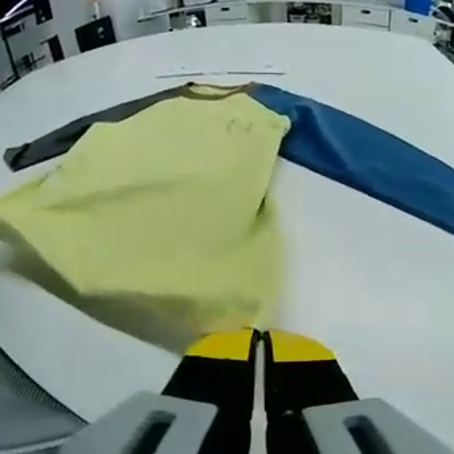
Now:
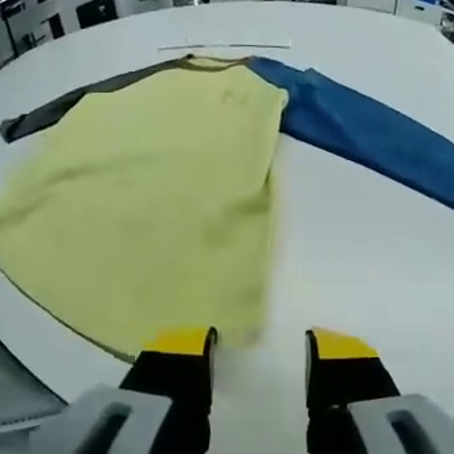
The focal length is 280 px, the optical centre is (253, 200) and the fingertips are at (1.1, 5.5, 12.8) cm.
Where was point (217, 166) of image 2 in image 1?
[221, 194]
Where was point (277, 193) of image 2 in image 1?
[276, 217]
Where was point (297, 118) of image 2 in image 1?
[295, 144]
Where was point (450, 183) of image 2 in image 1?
[440, 203]
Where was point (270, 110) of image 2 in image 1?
[272, 137]
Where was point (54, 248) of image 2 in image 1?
[68, 275]
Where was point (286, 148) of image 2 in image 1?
[282, 172]
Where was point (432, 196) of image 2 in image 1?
[420, 216]
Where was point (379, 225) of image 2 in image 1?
[371, 246]
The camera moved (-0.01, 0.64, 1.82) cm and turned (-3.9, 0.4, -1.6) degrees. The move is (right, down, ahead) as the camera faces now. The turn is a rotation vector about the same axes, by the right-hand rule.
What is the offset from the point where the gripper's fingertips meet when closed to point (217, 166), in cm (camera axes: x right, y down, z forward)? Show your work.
Same point in image 1: (221, 194)
Lens distortion: small
With the camera's turn undone = (221, 194) rotated by (3.9, -0.4, 1.6) degrees = (219, 174)
Parallax in y = 174 - 166 = 8 px, too small to triangulate
Depth: about 24.8 cm
Right of the camera = (x - centre x) * depth / focal length = (217 - 253) * 24.8 / 280 = -3.2 cm
Down from the camera = (y - centre y) * depth / focal length = (166 - 200) * 24.8 / 280 = -3.0 cm
From the fingertips = (right, down, depth) - fingertips = (-3.2, -3.0, 24.8) - (1.1, 5.5, 12.8) = (-4.3, -8.5, 12.0) cm
Between the fingers? no
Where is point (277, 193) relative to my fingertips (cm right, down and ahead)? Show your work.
Same point in image 1: (276, 217)
Lens distortion: small
With the camera's turn undone = (276, 217) rotated by (3.9, -0.4, 1.6) degrees = (274, 199)
Parallax in y = 199 - 193 = 6 px, too small to triangulate
Depth: about 22.4 cm
Right of the camera = (x - centre x) * depth / focal length = (277 - 253) * 22.4 / 280 = 1.9 cm
Down from the camera = (y - centre y) * depth / focal length = (193 - 200) * 22.4 / 280 = -0.6 cm
From the fingertips = (right, down, depth) - fingertips = (1.9, -0.6, 22.4) - (1.1, 5.5, 12.8) = (0.8, -6.1, 9.6) cm
Between the fingers? no
